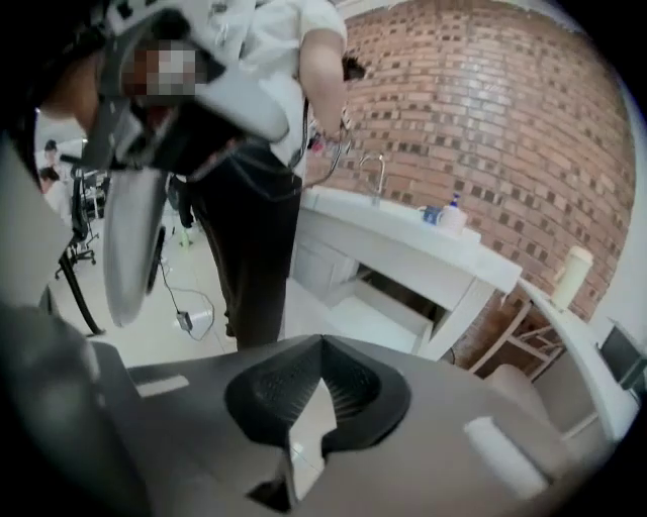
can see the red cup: No
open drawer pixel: <390, 309>
